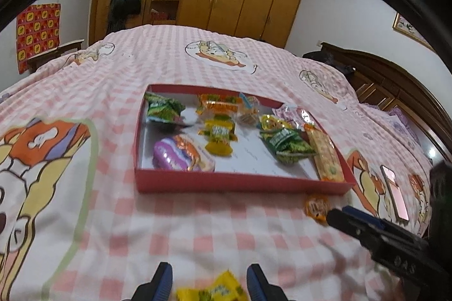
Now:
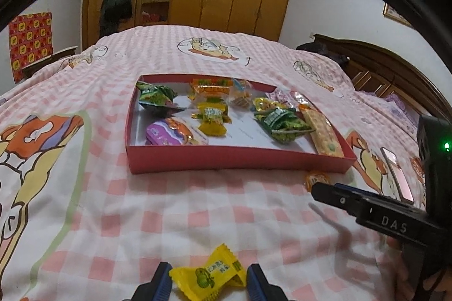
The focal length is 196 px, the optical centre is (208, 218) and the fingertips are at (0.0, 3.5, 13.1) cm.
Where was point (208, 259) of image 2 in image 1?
[212, 283]
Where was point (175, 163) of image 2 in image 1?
[181, 185]
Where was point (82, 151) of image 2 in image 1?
[89, 166]
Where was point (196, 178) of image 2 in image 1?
[202, 201]
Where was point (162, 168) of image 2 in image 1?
[169, 189]
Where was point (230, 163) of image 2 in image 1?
[235, 187]
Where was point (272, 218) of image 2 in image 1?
[272, 245]
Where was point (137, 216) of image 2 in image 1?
[145, 239]
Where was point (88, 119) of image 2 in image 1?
[95, 131]
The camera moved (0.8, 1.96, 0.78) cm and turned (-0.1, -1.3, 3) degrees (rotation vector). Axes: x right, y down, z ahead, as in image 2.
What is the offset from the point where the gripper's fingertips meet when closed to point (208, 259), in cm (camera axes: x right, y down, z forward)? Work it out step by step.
Match in image 1: (212, 283)
Lens distortion: too large to triangulate
Estimated depth ≈ 11.8 cm
Right of the camera = (x − centre x) × depth ÷ focal length = (208 − 208) × 11.8 ÷ 196 = 0.0 cm
Down from the camera = (y − centre y) × depth ÷ focal length = (259 − 218) × 11.8 ÷ 196 = 2.5 cm
From the fingertips = (right, down, depth) − fingertips = (0.0, 2.5, 11.8) − (0.0, 3.5, 13.1) = (0.0, -1.0, -1.3) cm
Between the fingers? maybe
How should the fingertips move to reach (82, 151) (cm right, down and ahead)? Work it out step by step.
Match in image 1: (89, 166)
Lens distortion: too large to triangulate
Estimated depth ≈ 14.5 cm
Right of the camera ≈ -11.5 cm
Down from the camera ≈ -6.1 cm
From the fingertips = (right, down, depth) − fingertips = (-11.5, -6.1, 14.5) − (0.0, 3.5, 13.1) = (-11.5, -9.6, 1.4) cm
Between the fingers? no
